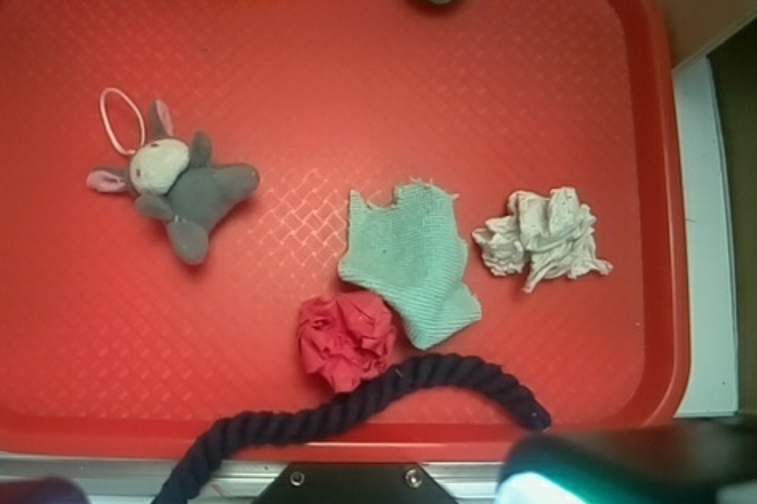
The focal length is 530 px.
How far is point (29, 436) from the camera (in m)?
0.268
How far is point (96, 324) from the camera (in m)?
0.284
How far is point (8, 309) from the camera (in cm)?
28.3
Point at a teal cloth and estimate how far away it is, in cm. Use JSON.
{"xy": [412, 261], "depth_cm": 26.0}
